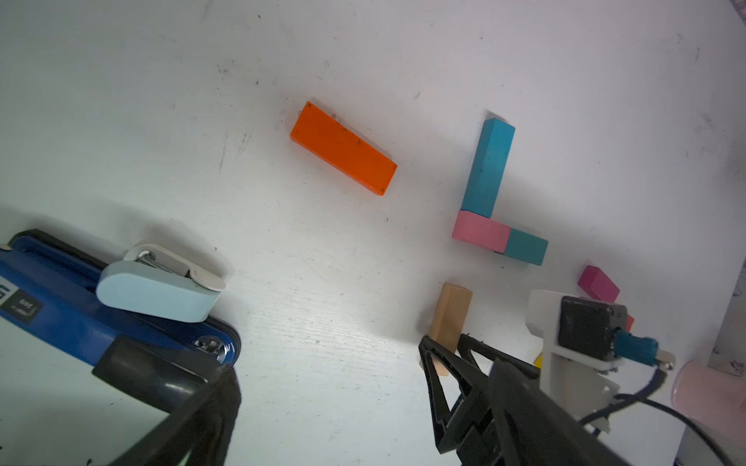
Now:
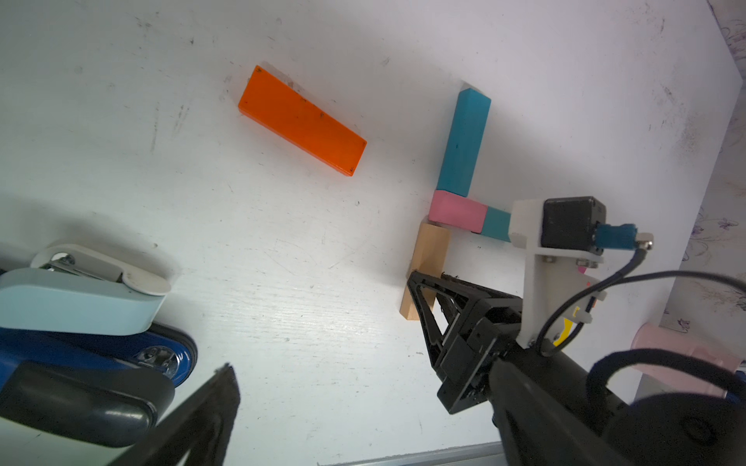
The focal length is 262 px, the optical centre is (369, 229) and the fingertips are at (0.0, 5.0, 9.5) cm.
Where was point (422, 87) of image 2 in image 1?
[449, 117]
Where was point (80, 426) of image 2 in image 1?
[155, 394]
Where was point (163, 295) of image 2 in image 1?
[220, 291]
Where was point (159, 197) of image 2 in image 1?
[221, 208]
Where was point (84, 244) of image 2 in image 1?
[162, 245]
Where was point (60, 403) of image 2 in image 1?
[142, 373]
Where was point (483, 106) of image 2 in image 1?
[507, 135]
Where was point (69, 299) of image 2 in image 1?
[153, 287]
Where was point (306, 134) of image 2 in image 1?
[345, 158]
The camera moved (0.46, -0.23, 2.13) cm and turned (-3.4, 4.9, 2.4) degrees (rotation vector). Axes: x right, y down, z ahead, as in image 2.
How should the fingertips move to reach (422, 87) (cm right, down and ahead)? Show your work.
Match in image 1: (449, 117)
Lens distortion: small, but non-square pixels can throw off triangulation
Estimated depth ≈ 23.4 cm
Right of the camera ≈ 4.7 cm
Down from the camera ≈ -12.0 cm
Offset = (right, down, depth) − fingertips = (4.7, -12.0, 23.4) − (0.0, 5.0, 9.5) = (4.7, -17.0, 13.9) cm
If I closed now, would that point be between the fingertips? no
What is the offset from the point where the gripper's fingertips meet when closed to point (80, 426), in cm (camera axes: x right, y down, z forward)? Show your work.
Match in image 1: (155, 394)
Lens distortion: small
Corrected for the turn = (155, 394) rotated by (3.4, -4.9, -2.4) degrees = (131, 394)
Parallax in x = 131 − 80 = 51 px
Pixels from centre = 131 − 369 = -238 px
Depth = (focal length × move right − pixels from centre × move ahead) ÷ parallax = (262 × 0.46 − (-238) × 2.13) ÷ 51 = (120.52 − (-506.94)) ÷ 51 = 627.46 ÷ 51 = 12.3 cm
Right of the camera ≈ -13.7 cm
Down from the camera ≈ 8.7 cm
Offset = (right, down, depth) − fingertips = (-13.7, 8.7, 12.3) − (0.0, 5.0, 9.5) = (-13.7, 3.7, 2.8) cm
If I closed now, would that point be between the fingertips? no
